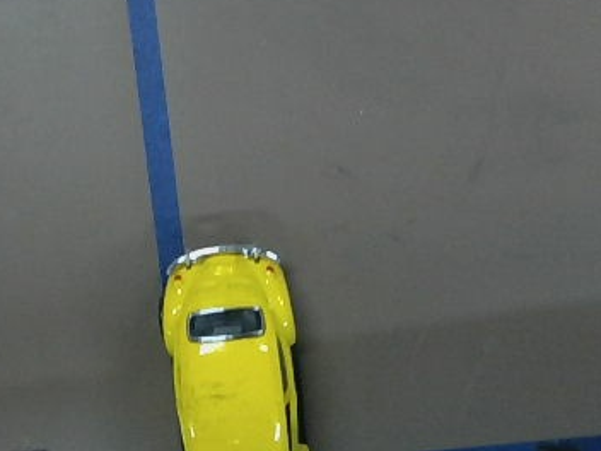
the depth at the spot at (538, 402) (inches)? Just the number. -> 11.9
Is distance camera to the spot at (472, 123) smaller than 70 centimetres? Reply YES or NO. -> YES
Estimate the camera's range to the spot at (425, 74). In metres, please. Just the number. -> 0.285
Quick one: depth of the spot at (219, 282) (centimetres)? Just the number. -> 27.1
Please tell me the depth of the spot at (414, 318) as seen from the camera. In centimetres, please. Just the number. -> 29.8
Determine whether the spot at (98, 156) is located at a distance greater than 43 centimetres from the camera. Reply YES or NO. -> NO
